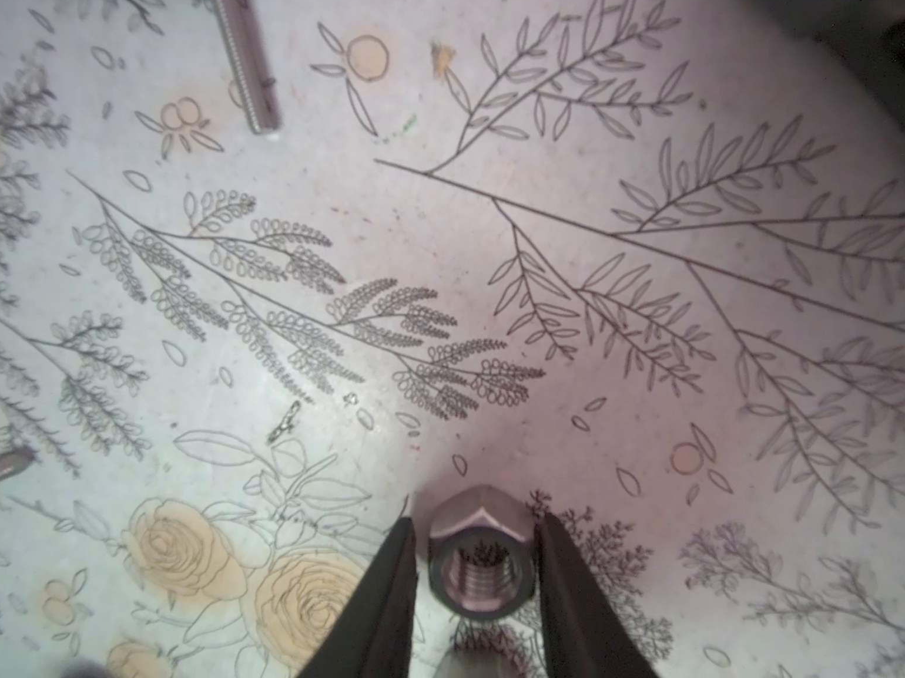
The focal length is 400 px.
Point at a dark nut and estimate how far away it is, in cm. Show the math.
Location: (481, 535)
Endpoints: (429, 552), (533, 552)
Span in pixels = 533 - 429 = 104 px
Real span ≈ 2.4 cm
Depth = focal length × real span / span in pixels = 400 × 2.4 / 104 = 9.2 cm
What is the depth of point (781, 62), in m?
0.078
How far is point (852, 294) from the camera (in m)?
0.085
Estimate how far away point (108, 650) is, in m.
0.112
